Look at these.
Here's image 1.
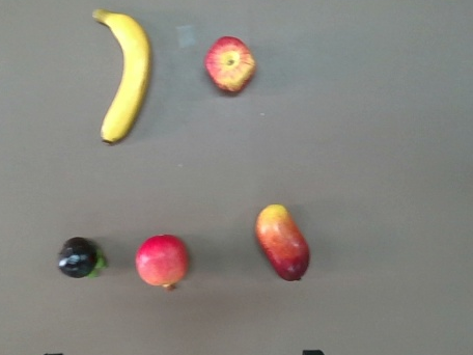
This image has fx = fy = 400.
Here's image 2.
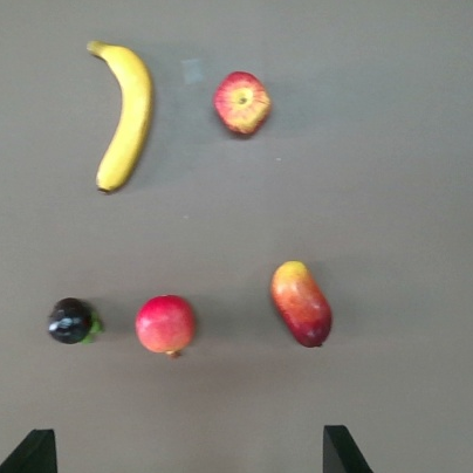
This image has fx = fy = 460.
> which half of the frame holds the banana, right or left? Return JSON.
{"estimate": "left"}
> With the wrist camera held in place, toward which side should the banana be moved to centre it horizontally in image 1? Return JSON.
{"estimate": "right"}
